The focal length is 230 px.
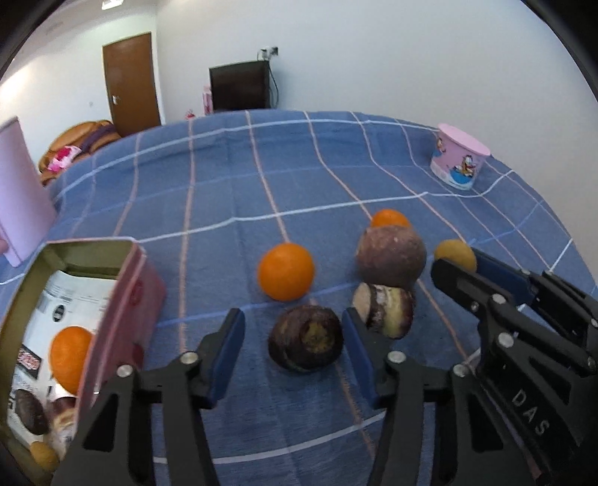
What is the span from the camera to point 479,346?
11.8 centimetres

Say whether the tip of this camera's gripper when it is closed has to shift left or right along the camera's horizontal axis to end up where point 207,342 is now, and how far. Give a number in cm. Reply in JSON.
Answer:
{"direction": "left", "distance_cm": 3.5}

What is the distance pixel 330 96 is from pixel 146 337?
1397 millimetres

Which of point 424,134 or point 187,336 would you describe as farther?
point 424,134

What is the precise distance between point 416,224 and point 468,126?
3.048ft

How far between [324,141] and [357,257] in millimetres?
232

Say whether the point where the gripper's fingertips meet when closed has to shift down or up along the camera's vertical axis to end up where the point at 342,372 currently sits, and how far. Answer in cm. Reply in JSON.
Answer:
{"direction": "down", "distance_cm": 3.2}

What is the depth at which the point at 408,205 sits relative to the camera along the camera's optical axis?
23.4cm

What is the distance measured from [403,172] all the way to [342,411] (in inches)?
12.80

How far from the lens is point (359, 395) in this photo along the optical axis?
108 millimetres

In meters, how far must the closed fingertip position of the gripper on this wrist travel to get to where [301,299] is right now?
0.023

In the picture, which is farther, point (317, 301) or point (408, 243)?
point (317, 301)

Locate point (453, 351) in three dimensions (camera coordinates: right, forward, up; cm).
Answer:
(11.2, 12.0, -6.7)

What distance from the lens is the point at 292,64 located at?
108.4 cm

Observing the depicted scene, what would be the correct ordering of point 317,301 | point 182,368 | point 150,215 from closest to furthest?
point 182,368 < point 317,301 < point 150,215

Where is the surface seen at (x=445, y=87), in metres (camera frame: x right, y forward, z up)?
(0.664, 0.615, 0.728)

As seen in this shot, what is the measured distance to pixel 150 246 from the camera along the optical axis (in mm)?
183

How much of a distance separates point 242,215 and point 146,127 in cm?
431.1

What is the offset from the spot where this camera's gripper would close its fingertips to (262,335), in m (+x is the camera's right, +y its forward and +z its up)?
(-0.018, 0.001, -0.014)

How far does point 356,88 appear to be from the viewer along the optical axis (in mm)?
934

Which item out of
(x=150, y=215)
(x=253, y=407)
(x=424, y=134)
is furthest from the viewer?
(x=424, y=134)

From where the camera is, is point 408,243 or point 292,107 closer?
point 408,243

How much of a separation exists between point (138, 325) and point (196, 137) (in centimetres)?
27.0

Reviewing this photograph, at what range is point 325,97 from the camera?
1.103 m

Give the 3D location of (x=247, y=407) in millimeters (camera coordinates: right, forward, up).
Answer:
(-24, 101, -81)

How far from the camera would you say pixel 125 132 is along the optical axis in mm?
2679

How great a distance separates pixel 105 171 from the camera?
24.8 centimetres
